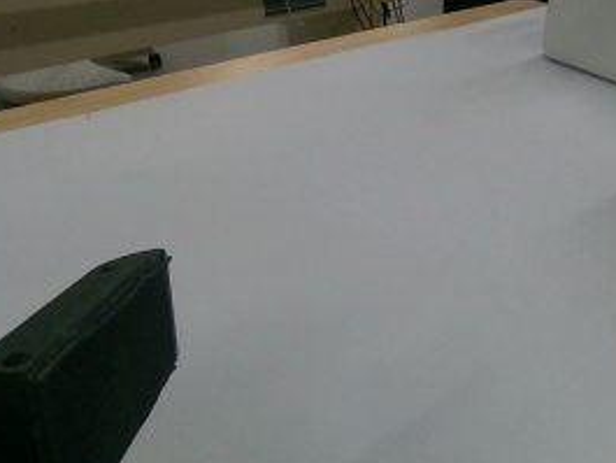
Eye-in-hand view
- Is pixel (x=605, y=68) nearer to the camera than pixel (x=29, y=280), or the other way round?
= pixel (x=29, y=280)
- quick q: pixel (x=598, y=371) under 10 cm from the cam?
= No.
- Determine whether pixel (x=36, y=340) is positioned at a distance of less than 20 cm from the camera.
= Yes.
- distance from camera to pixel (x=405, y=419) in cm? Just the number.
= 17.8
